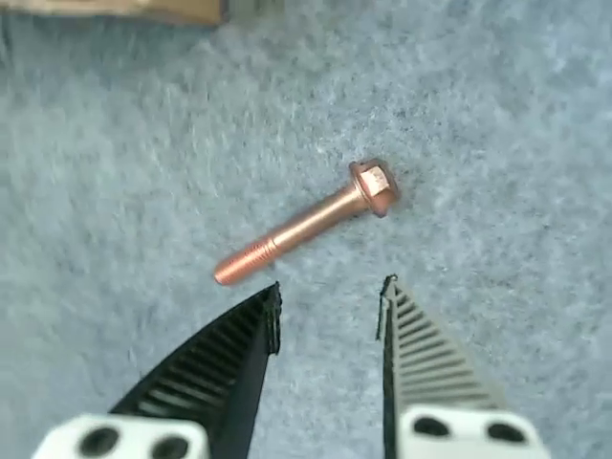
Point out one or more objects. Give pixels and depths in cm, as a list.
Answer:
- bare bolt [306, 223]: 15.3 cm

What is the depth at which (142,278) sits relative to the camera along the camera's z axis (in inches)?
6.85

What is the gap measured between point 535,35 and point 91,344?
8.01 inches

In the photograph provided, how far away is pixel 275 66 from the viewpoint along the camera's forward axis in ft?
0.455

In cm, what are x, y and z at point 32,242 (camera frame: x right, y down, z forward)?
(-11.0, 0.5, 17.4)

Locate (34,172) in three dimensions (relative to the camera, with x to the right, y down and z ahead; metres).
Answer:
(-0.102, -0.021, 0.163)

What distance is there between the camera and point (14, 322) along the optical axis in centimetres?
19.1

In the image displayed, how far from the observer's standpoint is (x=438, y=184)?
0.145 m

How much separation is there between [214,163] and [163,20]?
47 mm

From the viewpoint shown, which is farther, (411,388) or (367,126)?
(367,126)

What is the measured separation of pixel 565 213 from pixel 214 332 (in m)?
0.119

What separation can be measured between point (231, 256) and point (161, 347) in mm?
56

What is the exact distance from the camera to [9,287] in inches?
7.25

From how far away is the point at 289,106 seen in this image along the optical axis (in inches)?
5.61

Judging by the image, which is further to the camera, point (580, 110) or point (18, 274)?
point (18, 274)

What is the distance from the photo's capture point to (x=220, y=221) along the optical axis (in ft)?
0.526

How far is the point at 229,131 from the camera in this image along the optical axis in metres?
0.148

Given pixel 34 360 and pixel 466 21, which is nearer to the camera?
pixel 466 21
